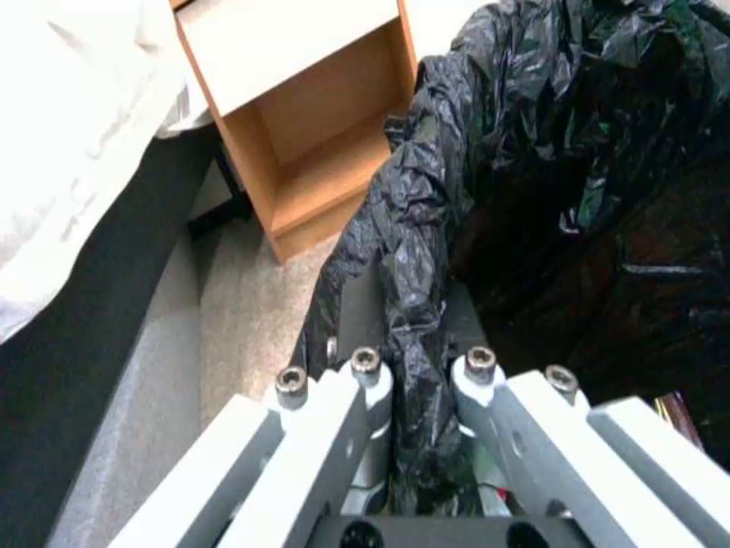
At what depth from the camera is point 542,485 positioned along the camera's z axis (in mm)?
72

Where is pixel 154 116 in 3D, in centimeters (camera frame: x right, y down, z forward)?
(-30.2, -16.9, 53.3)

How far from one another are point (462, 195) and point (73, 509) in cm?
40.2

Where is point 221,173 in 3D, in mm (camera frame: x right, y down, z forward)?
(-409, -213, 1067)

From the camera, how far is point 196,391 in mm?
647

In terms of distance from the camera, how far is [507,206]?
181 mm

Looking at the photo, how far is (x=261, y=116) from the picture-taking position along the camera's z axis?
39.50 inches

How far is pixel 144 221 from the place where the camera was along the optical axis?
21.69 inches

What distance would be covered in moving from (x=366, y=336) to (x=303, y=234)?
2.472ft

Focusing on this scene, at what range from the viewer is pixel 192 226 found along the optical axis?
1.093 m

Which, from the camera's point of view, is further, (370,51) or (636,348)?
(370,51)

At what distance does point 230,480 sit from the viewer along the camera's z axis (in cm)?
6.9

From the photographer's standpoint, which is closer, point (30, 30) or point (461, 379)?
point (461, 379)

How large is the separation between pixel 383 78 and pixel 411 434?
3.332 ft

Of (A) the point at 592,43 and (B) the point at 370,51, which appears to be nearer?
(A) the point at 592,43

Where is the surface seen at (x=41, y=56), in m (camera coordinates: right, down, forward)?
(-0.303, -0.152, 0.347)

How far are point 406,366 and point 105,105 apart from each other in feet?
1.574

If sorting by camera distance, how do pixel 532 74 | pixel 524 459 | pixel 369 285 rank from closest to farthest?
pixel 524 459 → pixel 369 285 → pixel 532 74

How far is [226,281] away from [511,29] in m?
0.839

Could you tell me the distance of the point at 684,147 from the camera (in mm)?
171

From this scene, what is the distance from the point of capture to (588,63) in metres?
0.159

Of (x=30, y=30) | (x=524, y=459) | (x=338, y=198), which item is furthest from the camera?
(x=338, y=198)

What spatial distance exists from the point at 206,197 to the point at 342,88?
46.4 cm
